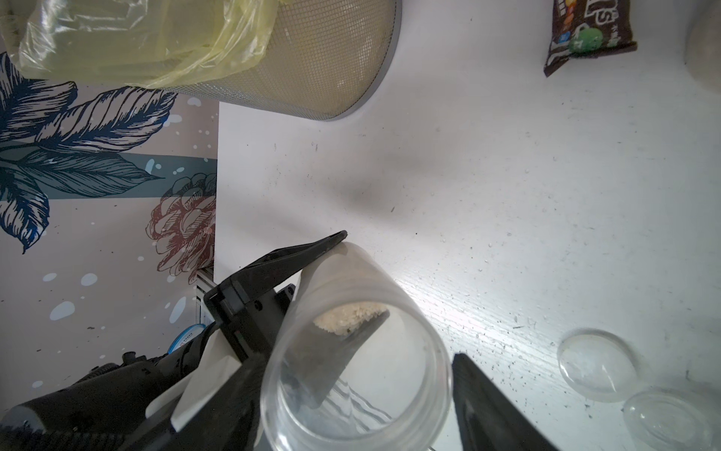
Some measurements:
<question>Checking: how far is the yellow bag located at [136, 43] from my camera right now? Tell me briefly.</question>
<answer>13.6 cm, roughly.</answer>
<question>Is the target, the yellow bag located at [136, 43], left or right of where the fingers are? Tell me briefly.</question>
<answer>My answer: left.</answer>
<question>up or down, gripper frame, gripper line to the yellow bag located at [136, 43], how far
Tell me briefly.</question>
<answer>10.8 cm up in the wrist view.</answer>
